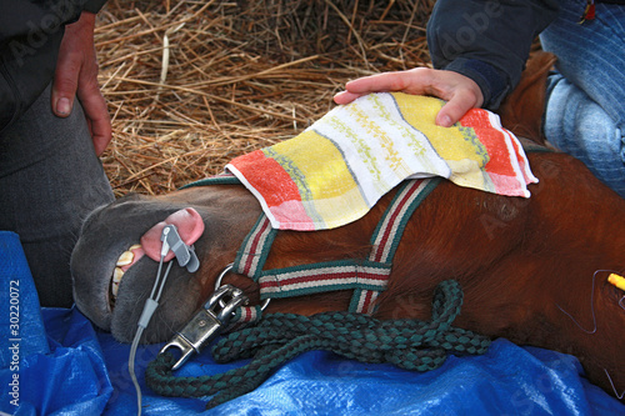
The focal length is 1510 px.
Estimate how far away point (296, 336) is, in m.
1.43
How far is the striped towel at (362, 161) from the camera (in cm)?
147.5
